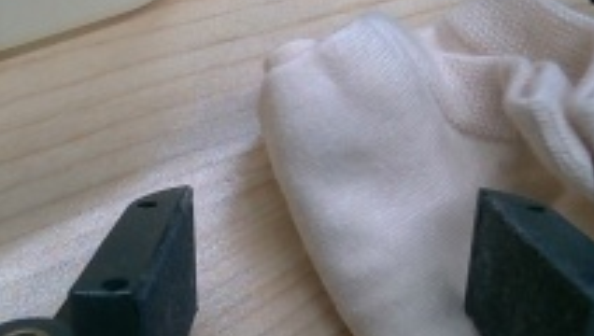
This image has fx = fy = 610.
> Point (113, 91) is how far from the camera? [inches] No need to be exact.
Around 5 in.
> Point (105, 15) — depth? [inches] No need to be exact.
Around 5 in.
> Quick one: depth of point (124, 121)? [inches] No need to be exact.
Around 5 in.
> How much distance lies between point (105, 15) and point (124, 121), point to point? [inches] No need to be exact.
Around 1 in.
